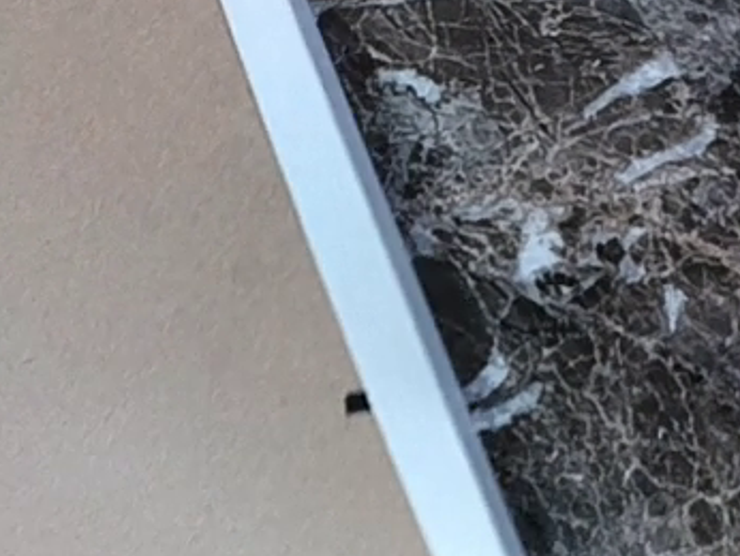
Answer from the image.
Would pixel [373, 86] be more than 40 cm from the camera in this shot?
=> no
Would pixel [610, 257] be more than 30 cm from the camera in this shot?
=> no
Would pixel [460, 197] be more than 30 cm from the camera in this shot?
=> no
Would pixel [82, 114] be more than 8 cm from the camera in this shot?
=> yes
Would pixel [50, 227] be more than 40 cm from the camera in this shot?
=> no
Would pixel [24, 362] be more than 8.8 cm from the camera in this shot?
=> yes
